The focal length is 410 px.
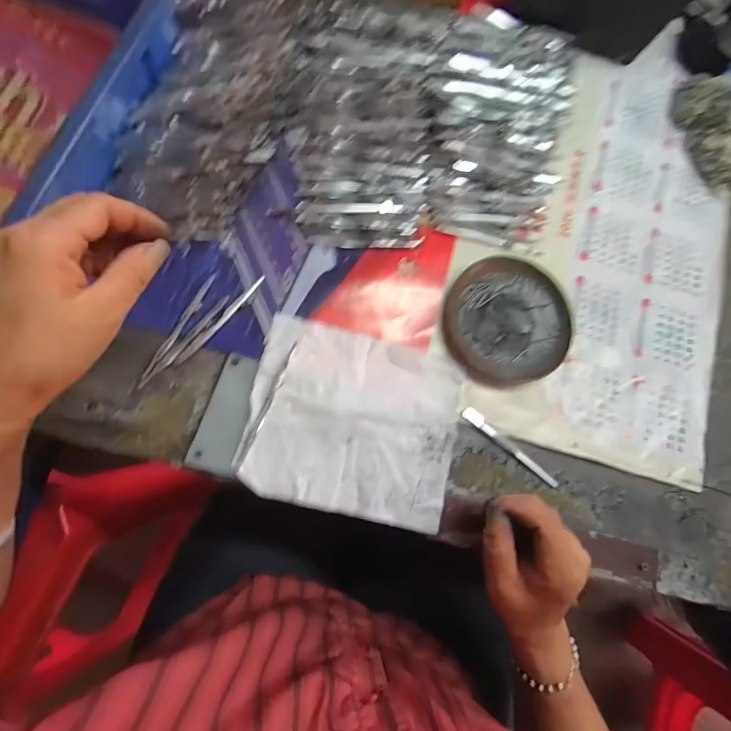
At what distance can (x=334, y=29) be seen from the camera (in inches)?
16.38

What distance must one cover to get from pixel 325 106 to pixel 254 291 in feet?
0.625

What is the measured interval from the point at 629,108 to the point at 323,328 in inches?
16.96

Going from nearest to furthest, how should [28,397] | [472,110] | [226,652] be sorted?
[28,397]
[226,652]
[472,110]

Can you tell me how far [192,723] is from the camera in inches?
8.49

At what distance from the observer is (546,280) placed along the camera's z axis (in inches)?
15.72

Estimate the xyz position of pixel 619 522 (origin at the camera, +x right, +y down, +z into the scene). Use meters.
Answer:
(0.226, 0.139, 0.368)

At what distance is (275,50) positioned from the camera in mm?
387

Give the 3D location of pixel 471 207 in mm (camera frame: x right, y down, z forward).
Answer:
(103, -153, 403)

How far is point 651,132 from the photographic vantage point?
18.30 inches

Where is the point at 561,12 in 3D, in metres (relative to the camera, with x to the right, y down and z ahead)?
(0.222, -0.399, 0.468)

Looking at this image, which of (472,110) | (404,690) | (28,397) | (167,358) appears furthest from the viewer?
(472,110)

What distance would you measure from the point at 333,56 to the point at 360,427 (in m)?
0.353

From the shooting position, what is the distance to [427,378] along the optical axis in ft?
1.213

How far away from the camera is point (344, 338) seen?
368mm

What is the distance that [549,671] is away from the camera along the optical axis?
0.312m

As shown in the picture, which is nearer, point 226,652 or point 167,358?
point 226,652

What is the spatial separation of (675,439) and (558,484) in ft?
0.417

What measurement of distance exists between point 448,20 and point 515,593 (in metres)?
0.526

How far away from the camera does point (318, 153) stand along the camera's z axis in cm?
38.6

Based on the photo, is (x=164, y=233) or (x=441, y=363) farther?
(x=441, y=363)

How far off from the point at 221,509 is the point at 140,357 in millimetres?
280

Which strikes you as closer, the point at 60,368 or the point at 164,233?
the point at 60,368
